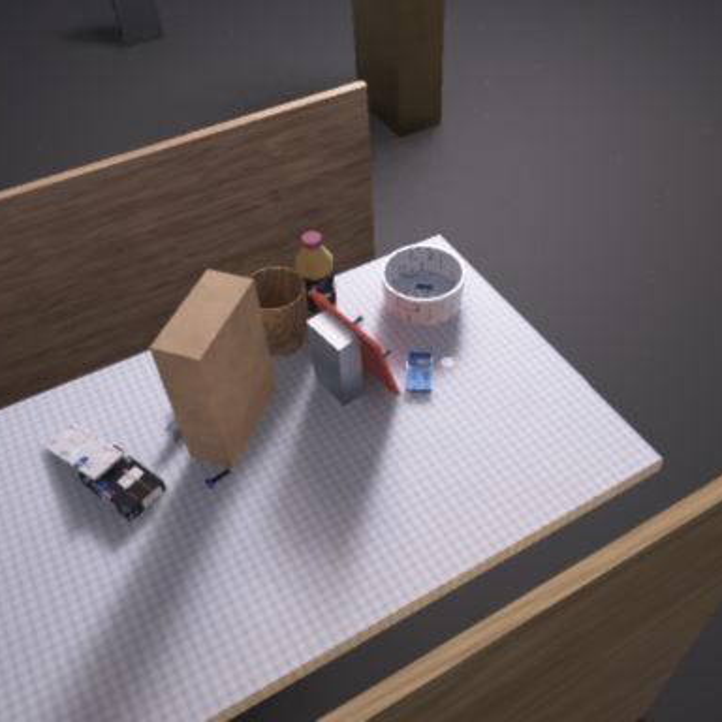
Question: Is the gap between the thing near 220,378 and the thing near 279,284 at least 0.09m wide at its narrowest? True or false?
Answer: False.

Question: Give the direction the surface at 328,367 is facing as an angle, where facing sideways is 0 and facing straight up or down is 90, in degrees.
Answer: 0

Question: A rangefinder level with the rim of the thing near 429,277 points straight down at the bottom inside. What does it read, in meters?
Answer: 0.05

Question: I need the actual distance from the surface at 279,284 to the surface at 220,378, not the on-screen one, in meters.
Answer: 0.29

